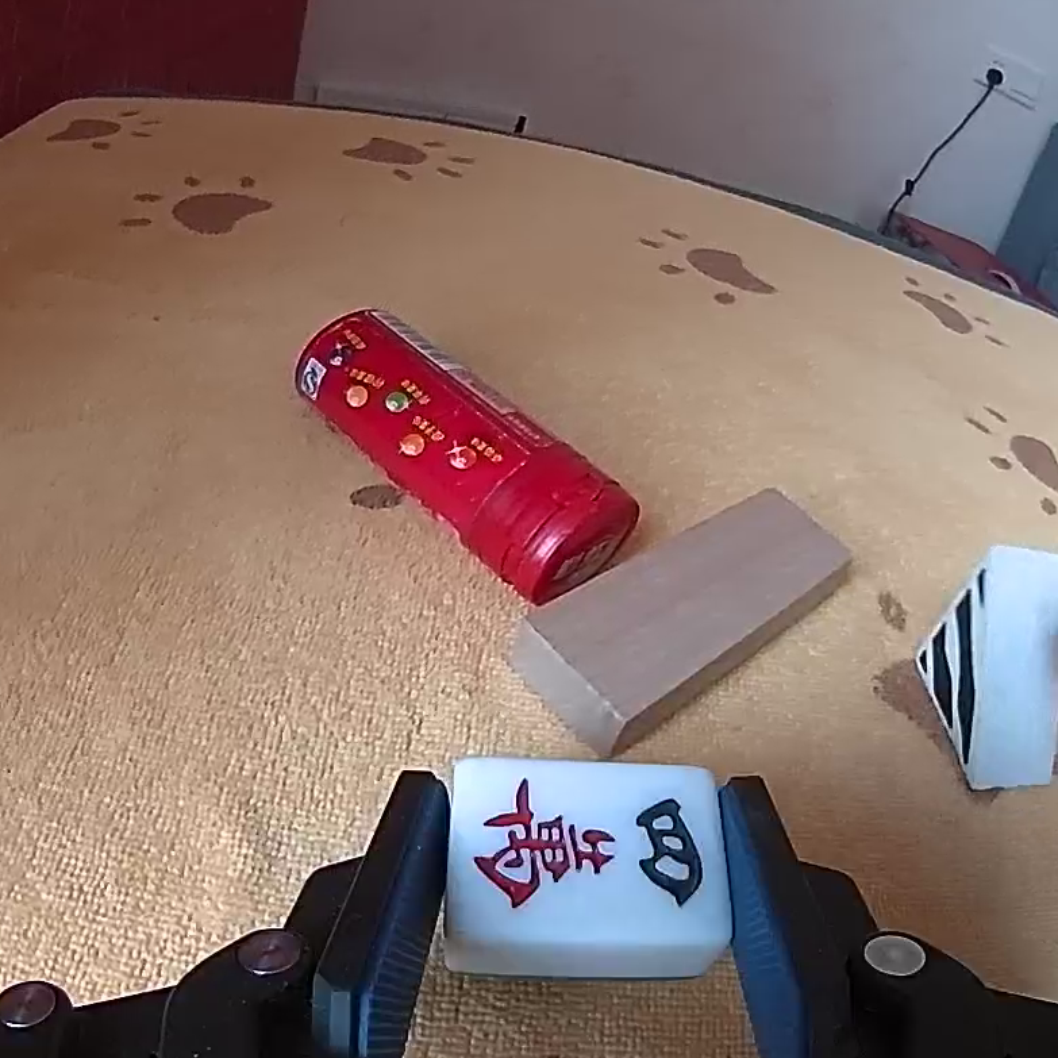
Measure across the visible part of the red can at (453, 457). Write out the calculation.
Physical size ≈ 3.0 cm
Opposite edges: (419, 501), (503, 396)
Size in pixels = sqrt((503 - 419)^2 + (501 - 396)^2) = 134 px
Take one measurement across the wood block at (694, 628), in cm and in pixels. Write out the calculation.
Physical size ≈ 3.2 cm
Opposite edges: (639, 554), (727, 672)
Size in pixels = sqrt((727 - 639)^2 + (672 - 554)^2) = 147 px
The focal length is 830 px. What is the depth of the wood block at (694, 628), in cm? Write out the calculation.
Distance = focal length * physical size / size in pixels = 830 * 3.2 / 147 = 18.1 cm
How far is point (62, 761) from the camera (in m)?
0.13
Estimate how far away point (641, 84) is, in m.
1.38
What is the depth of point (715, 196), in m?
0.43
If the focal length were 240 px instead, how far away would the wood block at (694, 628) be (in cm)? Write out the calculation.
Distance = focal length * physical size / size in pixels = 240 * 3.2 / 147 = 5.2 cm
